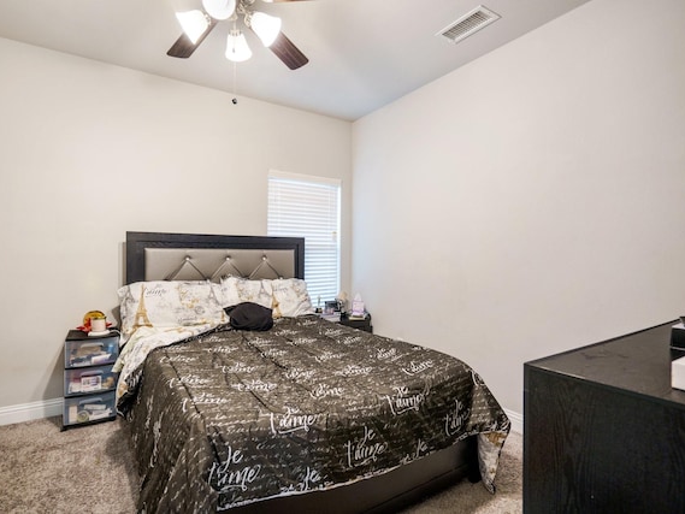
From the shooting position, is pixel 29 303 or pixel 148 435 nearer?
pixel 148 435

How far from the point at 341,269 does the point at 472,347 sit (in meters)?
1.80

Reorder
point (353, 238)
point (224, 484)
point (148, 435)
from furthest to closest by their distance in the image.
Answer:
point (353, 238)
point (148, 435)
point (224, 484)

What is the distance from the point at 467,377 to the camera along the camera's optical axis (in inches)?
75.5

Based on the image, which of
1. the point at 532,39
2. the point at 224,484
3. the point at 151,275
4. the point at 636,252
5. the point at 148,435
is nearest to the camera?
the point at 224,484

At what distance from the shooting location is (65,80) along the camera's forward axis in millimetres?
2759

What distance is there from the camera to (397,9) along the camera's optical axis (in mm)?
2288

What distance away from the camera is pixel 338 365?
6.43ft

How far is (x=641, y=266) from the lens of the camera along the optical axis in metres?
2.04

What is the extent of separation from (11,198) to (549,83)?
388 centimetres

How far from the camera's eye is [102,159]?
9.54ft

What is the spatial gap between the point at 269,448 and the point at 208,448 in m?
0.21

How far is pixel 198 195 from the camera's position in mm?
3347

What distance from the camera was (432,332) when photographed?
3293 millimetres

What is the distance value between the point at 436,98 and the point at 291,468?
3.09 meters

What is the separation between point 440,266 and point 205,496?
2543 millimetres

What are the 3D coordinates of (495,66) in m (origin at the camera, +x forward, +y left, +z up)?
(2.76, -1.16, 1.44)

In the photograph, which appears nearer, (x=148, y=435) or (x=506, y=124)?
(x=148, y=435)

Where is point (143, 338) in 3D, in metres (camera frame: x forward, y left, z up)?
(2.30, 1.29, -0.53)

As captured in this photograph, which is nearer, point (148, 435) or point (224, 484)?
point (224, 484)

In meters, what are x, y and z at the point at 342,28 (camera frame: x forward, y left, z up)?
(2.47, 0.00, 1.57)

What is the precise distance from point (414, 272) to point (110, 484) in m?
2.71

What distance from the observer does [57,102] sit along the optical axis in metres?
2.73
